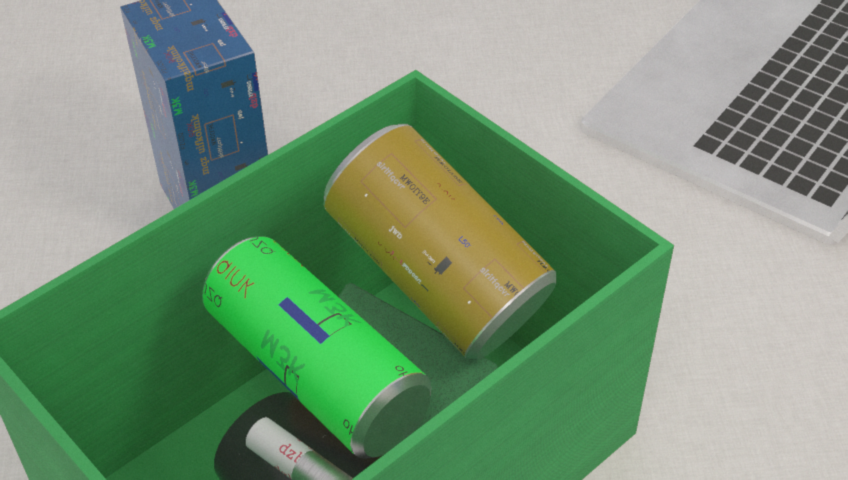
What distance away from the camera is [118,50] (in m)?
1.03

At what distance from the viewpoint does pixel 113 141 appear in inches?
37.42

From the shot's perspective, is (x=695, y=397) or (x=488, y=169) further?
(x=695, y=397)

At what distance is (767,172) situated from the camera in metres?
0.90

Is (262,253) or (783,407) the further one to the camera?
(783,407)

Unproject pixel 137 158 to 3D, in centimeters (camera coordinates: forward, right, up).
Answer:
(93.7, -22.0, 6.2)

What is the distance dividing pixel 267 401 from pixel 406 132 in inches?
6.62

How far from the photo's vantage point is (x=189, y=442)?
75.3 cm

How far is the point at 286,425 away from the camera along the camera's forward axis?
2.175ft

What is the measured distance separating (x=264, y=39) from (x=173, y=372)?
40.1 cm

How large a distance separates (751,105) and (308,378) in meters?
0.50

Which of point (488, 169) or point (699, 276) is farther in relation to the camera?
point (699, 276)

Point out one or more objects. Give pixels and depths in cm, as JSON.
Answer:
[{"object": "can", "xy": [438, 240], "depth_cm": 62.9}]

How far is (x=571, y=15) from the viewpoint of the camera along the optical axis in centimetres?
105.9

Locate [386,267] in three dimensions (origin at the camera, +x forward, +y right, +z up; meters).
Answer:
(0.651, -0.020, -0.015)

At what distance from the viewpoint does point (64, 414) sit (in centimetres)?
67.7

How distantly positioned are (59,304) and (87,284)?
0.02 m

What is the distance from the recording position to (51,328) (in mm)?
633
